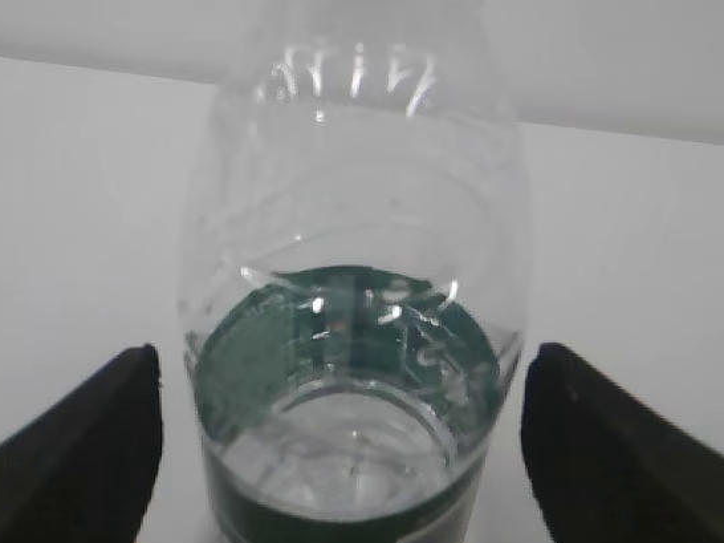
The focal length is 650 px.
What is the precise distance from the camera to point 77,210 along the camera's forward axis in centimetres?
30.4

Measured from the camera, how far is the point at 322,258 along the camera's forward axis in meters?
0.28

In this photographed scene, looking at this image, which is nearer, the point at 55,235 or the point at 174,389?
the point at 174,389

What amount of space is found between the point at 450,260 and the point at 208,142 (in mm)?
161

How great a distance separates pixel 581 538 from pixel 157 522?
13.0 cm

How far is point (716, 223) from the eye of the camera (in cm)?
31.0

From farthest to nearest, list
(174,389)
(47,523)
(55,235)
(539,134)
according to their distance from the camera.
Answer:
1. (539,134)
2. (55,235)
3. (174,389)
4. (47,523)

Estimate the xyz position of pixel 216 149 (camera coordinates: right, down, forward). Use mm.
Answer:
(-80, -67, 354)

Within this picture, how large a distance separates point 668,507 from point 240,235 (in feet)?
0.77

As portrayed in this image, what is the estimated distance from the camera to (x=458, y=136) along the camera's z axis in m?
0.38

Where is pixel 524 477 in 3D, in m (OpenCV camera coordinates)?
(0.049, 0.062, 0.203)

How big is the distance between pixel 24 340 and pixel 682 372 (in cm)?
23.7

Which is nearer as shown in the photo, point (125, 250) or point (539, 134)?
point (125, 250)

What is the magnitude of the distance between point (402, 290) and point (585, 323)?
0.07 meters

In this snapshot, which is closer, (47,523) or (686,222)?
(47,523)

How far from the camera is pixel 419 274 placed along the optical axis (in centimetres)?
27.4

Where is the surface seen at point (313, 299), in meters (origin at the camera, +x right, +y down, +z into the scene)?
(-0.019, 0.011, 0.257)

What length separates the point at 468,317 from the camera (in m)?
0.25

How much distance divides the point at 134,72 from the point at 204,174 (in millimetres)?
168

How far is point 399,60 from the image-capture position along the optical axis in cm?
40.4

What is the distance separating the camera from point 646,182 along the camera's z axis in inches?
13.30

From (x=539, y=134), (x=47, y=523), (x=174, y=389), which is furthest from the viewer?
(x=539, y=134)

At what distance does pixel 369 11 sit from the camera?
388mm
